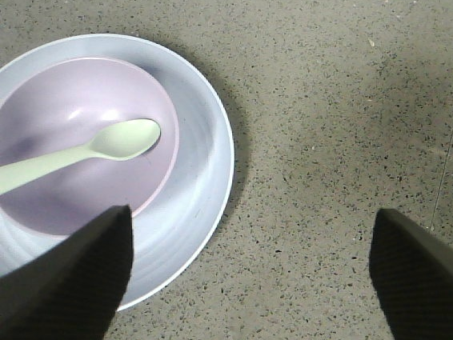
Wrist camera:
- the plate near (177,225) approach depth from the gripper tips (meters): 0.165
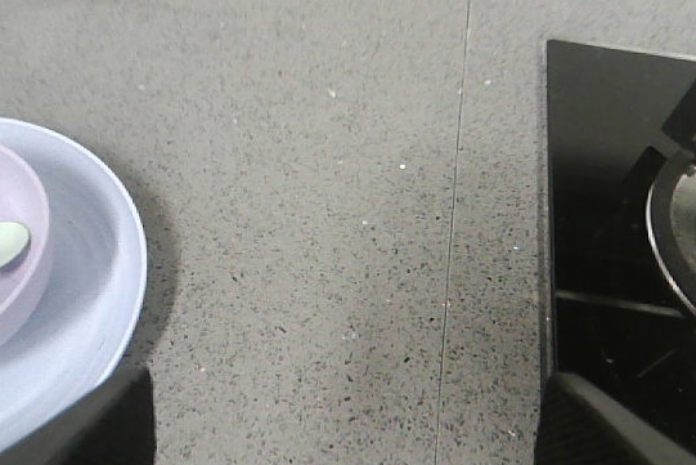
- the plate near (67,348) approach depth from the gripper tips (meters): 0.192
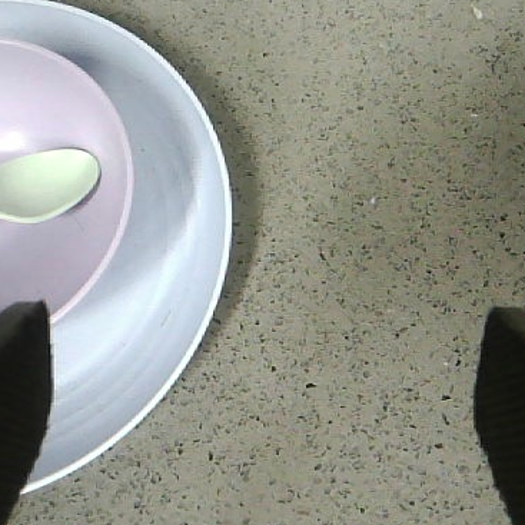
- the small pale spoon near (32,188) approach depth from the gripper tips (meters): 0.194
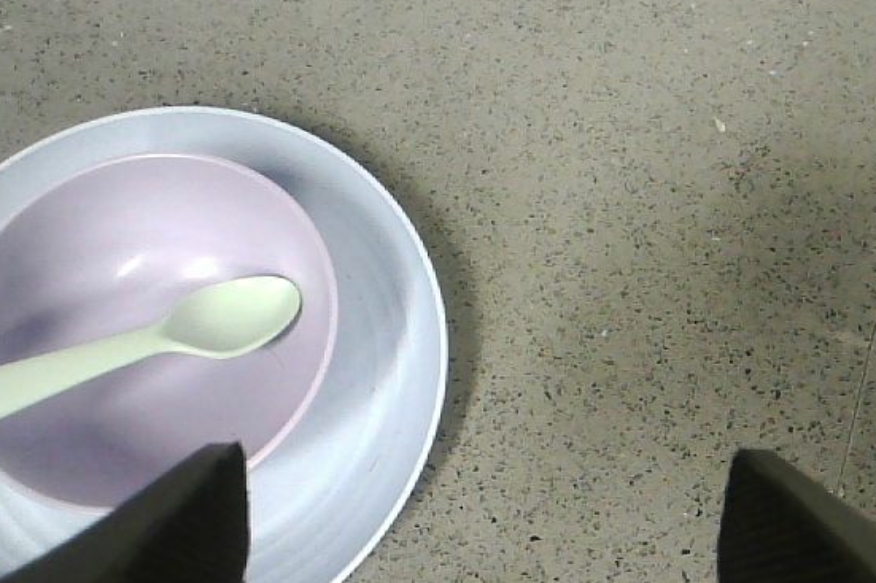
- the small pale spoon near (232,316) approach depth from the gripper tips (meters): 0.195
